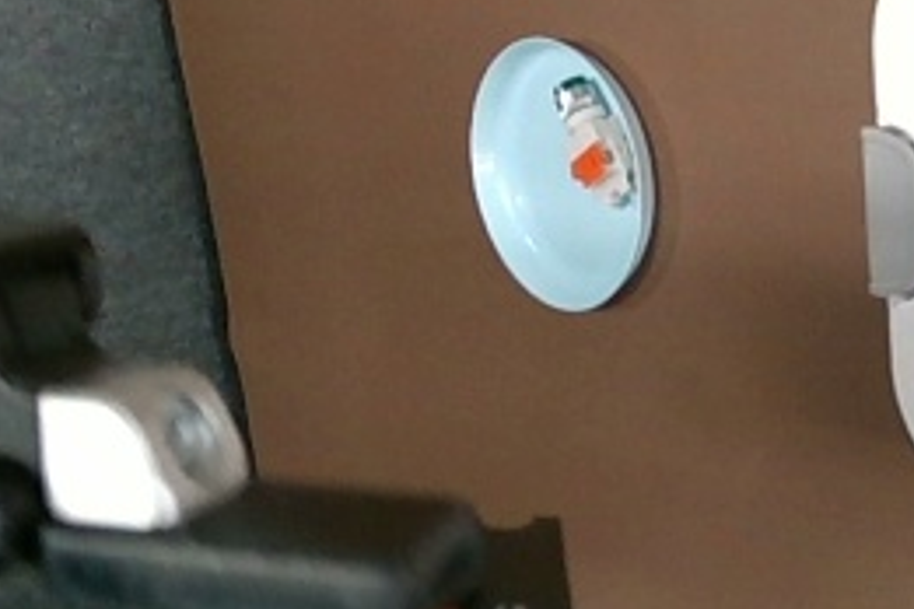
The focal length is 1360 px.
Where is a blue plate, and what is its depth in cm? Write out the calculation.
Pixel: (572, 246)
Opposite edges: (562, 43), (562, 309)
Size in pixels = 309 − 43 = 266 px
Physical size ≈ 18.3 cm
Distance from the camera = focal length × physical size / size in pixels = 1360 × 18.3 / 266 = 93.6 cm
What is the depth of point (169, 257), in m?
1.470
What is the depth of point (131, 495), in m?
0.187
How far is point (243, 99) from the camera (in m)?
1.332
